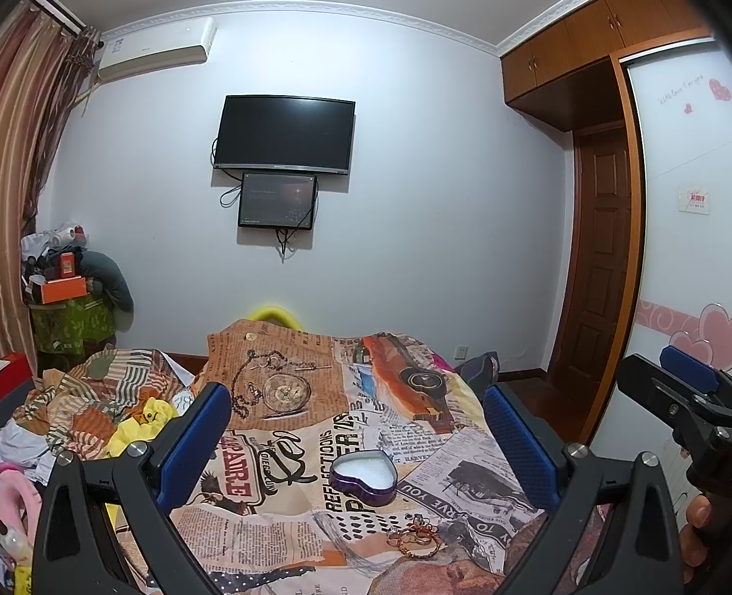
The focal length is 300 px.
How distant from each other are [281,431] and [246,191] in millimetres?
1215

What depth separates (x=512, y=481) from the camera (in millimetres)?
381

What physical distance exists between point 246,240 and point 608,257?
2.263 m

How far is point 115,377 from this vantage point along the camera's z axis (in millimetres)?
789

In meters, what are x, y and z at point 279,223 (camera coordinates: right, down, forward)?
(-0.437, -0.374, 1.454)

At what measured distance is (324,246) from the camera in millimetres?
1602

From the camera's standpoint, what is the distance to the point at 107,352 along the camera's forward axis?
87.9 centimetres

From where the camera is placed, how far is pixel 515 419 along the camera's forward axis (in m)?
0.086

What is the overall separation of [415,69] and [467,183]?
815mm

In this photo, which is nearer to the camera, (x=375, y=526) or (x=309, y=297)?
(x=375, y=526)

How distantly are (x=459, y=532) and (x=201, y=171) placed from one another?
5.850 feet

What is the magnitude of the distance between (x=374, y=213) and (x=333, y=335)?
723 millimetres

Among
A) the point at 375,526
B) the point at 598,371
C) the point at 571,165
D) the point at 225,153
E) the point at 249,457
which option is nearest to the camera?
the point at 375,526

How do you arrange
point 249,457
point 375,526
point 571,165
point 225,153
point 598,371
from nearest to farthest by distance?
point 375,526 < point 249,457 < point 225,153 < point 598,371 < point 571,165

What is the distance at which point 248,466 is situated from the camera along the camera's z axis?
1.276 ft

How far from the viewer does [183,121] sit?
1269 mm

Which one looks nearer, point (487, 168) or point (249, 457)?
point (249, 457)

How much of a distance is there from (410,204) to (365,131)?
1.628 ft

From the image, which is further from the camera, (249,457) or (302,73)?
(302,73)

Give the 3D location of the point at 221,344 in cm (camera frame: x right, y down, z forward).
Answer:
(-41.8, 13.5, 79.7)

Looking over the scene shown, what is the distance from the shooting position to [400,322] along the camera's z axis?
5.868ft

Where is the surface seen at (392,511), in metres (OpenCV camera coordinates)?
(0.039, 0.295, 0.338)

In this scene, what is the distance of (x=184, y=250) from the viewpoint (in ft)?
4.694
